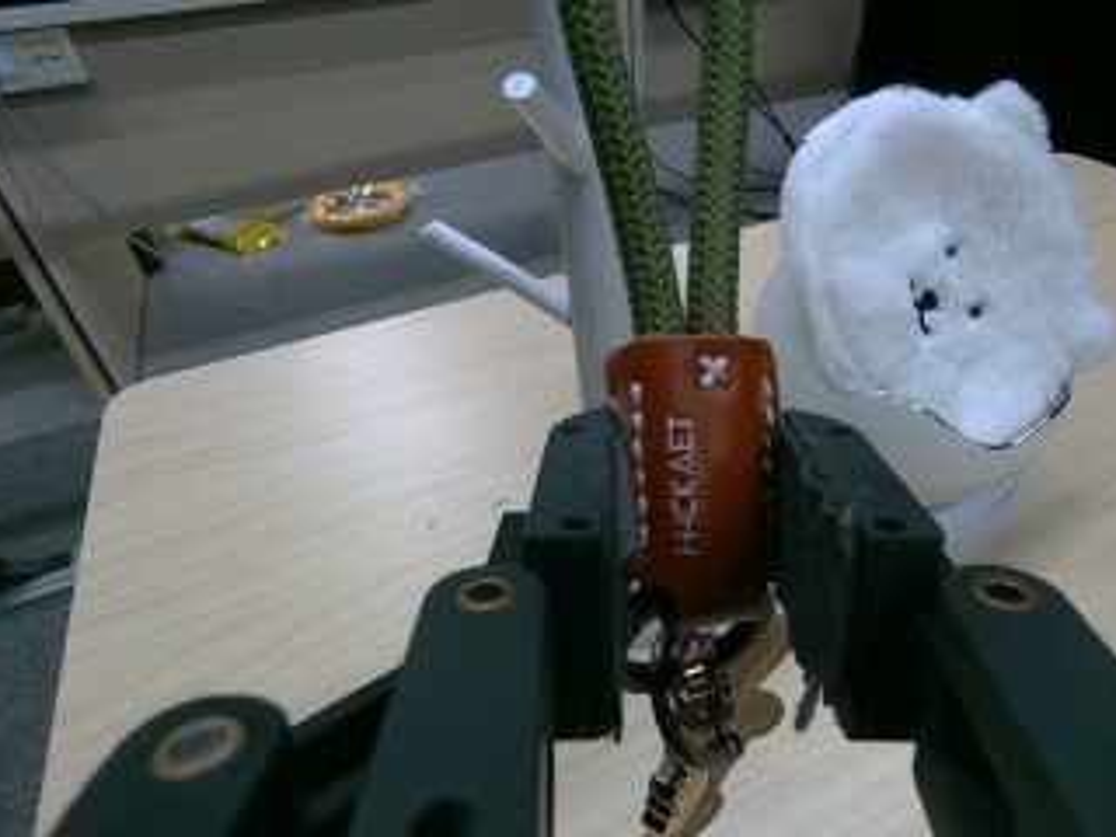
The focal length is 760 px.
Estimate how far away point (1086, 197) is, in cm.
62.7
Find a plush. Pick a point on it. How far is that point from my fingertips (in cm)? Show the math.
Where the fingertips would meet: pixel (706, 469), depth: about 11.4 cm
Plush: pixel (953, 315), depth: about 29.7 cm
Ahead = object depth - fingertip depth = 29.7 - 11.4 = 18.3 cm
Right of the fingertips: about 11.3 cm
Down from the fingertips: about -4.8 cm
Straight-line distance = sqrt(ahead^2 + right^2 + down^2) = sqrt(18.3^2 + 11.3^2 + (-4.8)^2) = 22.0 cm
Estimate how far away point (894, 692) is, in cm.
7.9
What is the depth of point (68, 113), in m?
1.199
